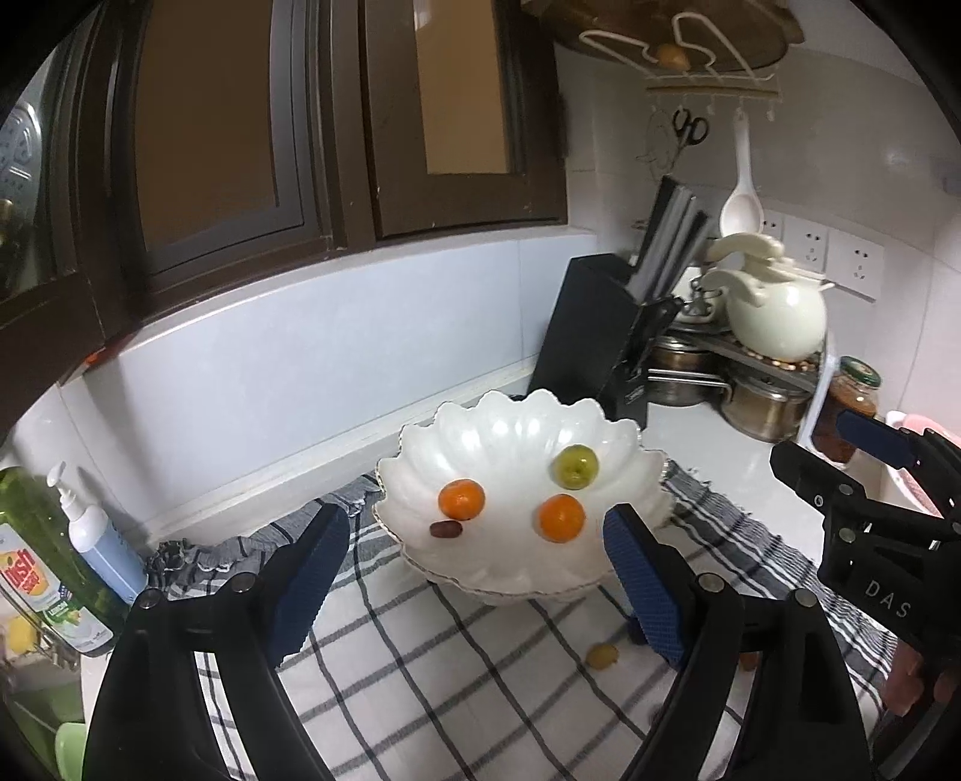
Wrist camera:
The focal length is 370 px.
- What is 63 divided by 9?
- 7
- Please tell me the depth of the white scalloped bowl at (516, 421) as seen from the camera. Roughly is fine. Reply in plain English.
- It's 46 cm away.
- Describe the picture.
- A gripper reaches towards a white dish of fruit on a checked cloth, with a knife block, pots and a kettle on the kitchen counter behind.
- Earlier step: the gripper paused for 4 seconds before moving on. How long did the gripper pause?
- 4 seconds
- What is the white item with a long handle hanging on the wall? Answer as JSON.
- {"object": "ladle"}
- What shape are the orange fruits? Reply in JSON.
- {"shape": "round"}
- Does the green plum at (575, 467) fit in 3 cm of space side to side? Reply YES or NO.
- NO.
